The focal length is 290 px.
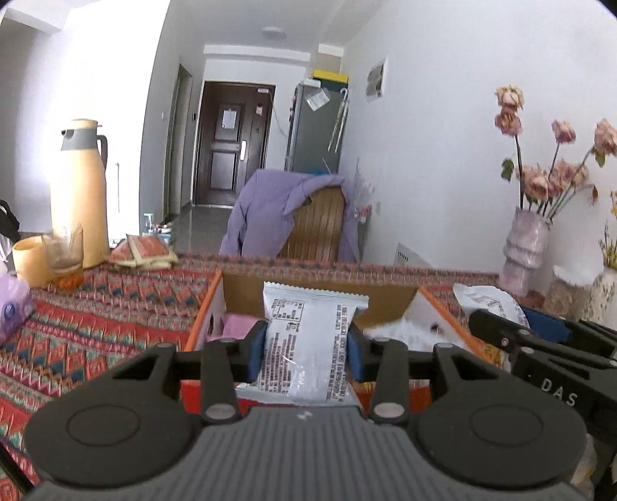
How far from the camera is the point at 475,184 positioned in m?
1.005

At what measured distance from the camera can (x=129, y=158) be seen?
2.185 m

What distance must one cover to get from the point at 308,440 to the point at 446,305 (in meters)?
0.588

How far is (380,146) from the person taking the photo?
196.4 centimetres

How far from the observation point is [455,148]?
3.704 feet

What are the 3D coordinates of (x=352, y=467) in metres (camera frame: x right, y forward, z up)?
(0.008, 0.042, -0.038)

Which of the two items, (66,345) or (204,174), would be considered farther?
(204,174)

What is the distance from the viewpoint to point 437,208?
1278 millimetres

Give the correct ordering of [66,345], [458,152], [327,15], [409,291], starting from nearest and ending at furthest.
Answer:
[66,345] < [409,291] < [458,152] < [327,15]

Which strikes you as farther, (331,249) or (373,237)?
(373,237)

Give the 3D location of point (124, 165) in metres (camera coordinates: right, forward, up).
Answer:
(-1.682, 2.191, 0.852)

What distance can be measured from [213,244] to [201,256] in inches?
92.61

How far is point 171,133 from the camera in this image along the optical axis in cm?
305.7

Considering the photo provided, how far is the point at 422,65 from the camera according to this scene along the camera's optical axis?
4.341 ft

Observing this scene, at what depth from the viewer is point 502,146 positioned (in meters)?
0.836

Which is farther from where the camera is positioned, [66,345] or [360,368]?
[66,345]

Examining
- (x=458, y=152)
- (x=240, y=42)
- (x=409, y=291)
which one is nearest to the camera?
(x=409, y=291)

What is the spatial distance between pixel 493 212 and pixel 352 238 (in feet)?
2.033

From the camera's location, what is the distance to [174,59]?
2378mm

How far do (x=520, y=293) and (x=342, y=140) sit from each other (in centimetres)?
264.9

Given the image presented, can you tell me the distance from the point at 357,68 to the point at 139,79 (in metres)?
2.142

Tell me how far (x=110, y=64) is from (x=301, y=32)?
2305mm

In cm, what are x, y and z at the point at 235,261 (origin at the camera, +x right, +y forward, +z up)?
(-15.7, 63.2, -1.0)
